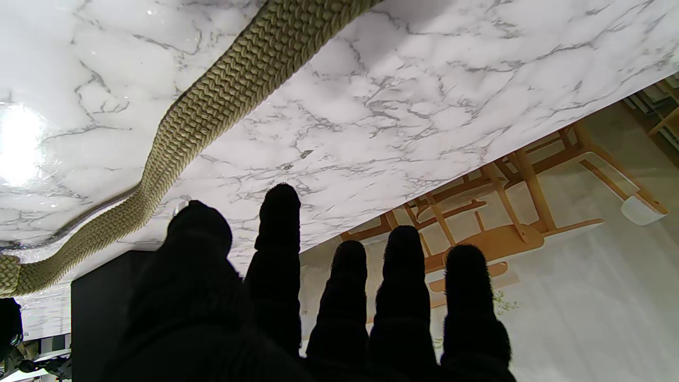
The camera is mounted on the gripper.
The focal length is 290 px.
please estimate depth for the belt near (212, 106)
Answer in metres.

0.154m

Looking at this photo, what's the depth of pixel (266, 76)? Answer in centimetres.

14.5cm

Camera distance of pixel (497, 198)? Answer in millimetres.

574mm

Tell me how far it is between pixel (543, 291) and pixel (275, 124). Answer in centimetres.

54.0cm

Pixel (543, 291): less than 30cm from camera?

no

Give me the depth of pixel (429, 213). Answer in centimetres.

62.6cm

